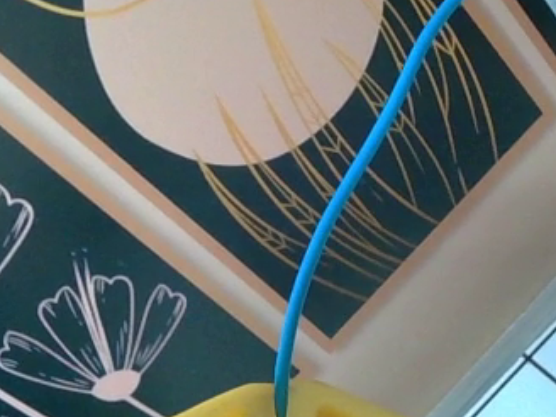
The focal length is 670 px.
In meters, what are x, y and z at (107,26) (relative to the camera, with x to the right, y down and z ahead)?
(-0.133, -0.142, 0.513)

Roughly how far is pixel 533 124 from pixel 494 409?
0.274m

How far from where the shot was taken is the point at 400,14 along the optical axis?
0.585 m

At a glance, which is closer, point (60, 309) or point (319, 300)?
point (60, 309)

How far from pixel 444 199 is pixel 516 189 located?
0.081 m

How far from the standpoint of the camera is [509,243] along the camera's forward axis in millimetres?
694

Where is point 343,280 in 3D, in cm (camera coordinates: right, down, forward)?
(6.2, 6.8, 64.9)

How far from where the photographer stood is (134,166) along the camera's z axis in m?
0.554

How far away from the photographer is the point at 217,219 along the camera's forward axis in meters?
0.591

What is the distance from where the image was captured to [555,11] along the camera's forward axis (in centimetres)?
62.8

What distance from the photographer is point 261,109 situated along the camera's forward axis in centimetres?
57.3

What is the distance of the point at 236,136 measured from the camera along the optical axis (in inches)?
22.58

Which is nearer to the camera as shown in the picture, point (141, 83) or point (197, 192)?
point (141, 83)

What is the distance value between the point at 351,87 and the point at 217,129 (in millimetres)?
126

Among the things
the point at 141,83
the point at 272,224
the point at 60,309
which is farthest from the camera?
the point at 272,224

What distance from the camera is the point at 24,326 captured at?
0.566 metres

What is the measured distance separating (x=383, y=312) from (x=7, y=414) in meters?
0.359
